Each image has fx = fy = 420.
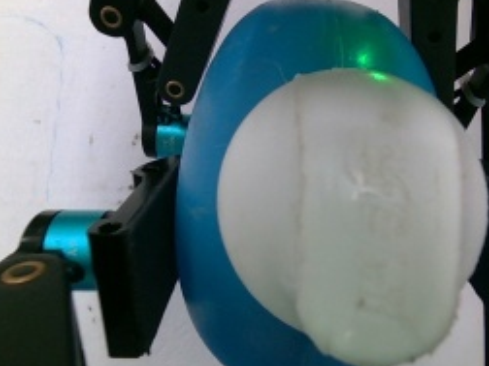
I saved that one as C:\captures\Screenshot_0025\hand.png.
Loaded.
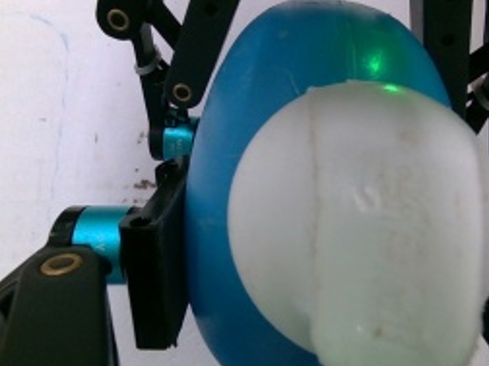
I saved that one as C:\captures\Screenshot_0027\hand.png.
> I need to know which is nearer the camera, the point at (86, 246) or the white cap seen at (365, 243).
The white cap seen at (365, 243).
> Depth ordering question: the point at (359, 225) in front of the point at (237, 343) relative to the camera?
Yes.
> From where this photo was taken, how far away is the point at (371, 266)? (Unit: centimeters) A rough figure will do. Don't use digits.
Six centimetres.
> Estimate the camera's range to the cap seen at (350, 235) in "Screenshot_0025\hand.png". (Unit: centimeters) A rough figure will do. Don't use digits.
Six centimetres.
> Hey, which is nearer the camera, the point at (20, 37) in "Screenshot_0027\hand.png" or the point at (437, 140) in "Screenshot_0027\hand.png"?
The point at (437, 140) in "Screenshot_0027\hand.png".
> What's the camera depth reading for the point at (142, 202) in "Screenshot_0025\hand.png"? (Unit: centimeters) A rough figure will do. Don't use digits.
Nine centimetres.
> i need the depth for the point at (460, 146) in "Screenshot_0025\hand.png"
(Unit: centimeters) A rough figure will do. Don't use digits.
Six centimetres.
